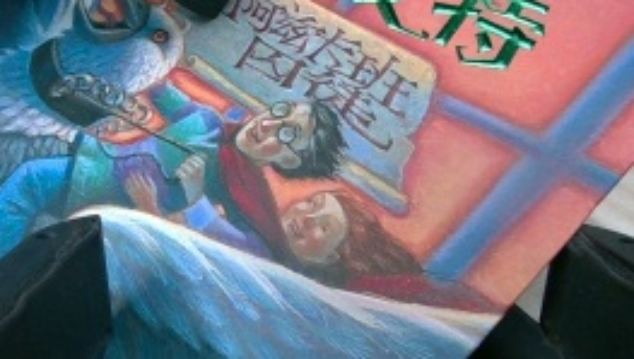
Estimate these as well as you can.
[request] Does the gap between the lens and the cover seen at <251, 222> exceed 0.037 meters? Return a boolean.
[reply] True
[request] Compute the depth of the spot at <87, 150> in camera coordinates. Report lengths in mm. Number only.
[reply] 120
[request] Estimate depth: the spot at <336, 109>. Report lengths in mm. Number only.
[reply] 100
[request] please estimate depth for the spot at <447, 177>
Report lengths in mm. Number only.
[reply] 86
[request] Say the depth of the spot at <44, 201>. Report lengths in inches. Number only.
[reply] 4.0
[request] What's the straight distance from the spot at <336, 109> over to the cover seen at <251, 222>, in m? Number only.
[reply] 0.028
